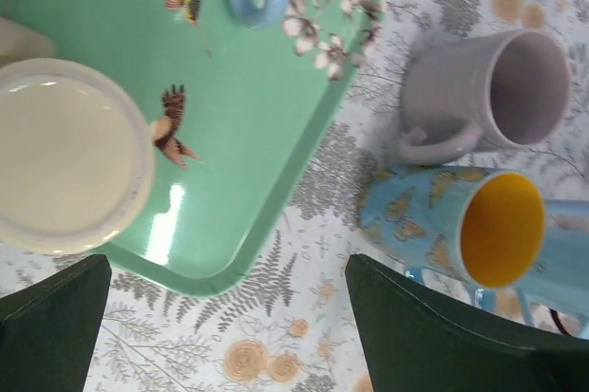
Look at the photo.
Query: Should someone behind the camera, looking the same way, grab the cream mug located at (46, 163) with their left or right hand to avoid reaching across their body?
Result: left
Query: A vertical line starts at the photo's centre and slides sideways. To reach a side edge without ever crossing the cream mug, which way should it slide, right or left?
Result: right
